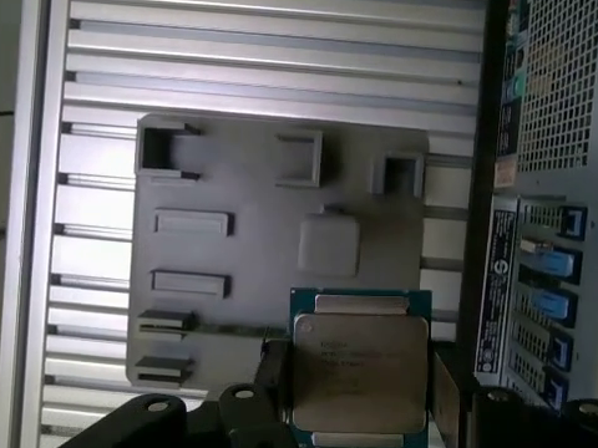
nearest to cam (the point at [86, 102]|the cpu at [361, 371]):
The cpu at [361, 371]
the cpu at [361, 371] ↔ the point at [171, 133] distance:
27.0 centimeters
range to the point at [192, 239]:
37.5 centimeters
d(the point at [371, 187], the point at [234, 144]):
10.8 centimeters
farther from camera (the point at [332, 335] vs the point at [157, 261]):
The point at [157, 261]
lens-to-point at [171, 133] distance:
37.2 centimeters
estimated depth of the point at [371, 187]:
36.6 centimeters
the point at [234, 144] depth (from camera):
37.2 centimeters
